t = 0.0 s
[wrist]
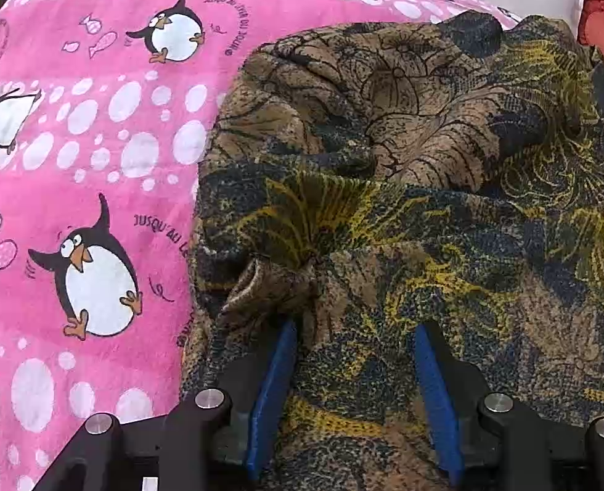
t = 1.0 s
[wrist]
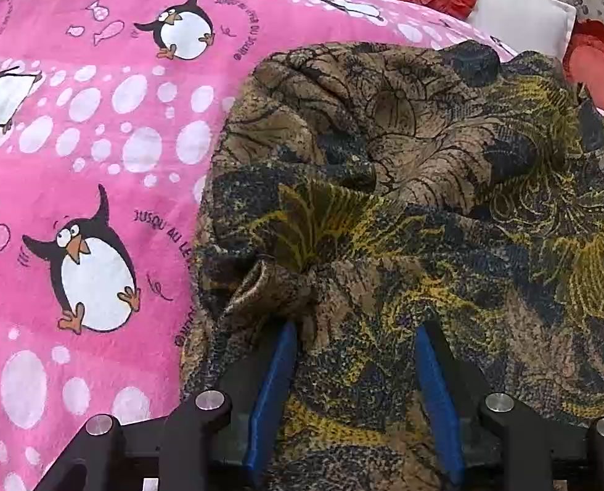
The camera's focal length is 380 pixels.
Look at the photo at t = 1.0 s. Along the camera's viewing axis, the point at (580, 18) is 608 millimeters out.
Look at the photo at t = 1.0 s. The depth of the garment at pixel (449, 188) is 153 millimeters.
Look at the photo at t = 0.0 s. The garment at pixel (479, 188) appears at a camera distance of 148 millimeters.
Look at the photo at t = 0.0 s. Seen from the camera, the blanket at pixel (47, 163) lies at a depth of 148 millimeters.
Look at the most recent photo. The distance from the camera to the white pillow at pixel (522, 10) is 563 millimeters.
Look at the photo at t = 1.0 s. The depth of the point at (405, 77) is 182 millimeters.
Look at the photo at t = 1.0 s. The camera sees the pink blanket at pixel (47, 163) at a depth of 138 millimeters.
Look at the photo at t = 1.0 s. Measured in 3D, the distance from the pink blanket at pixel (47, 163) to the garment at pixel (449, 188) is 178 millimeters.
